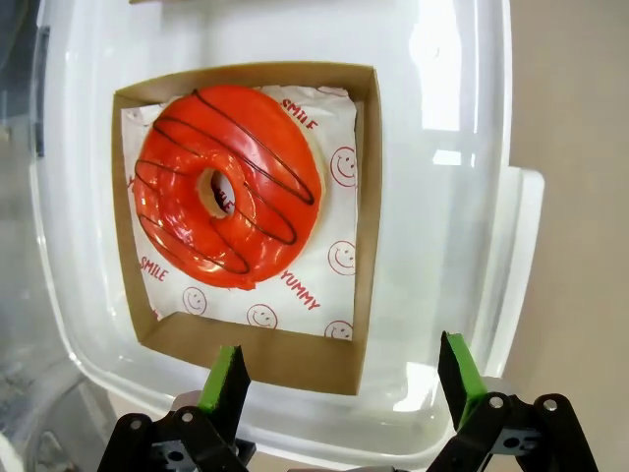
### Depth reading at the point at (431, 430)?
approx. 17.7 cm

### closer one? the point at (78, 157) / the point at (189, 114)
the point at (189, 114)

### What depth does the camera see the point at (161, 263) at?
approx. 19.3 cm

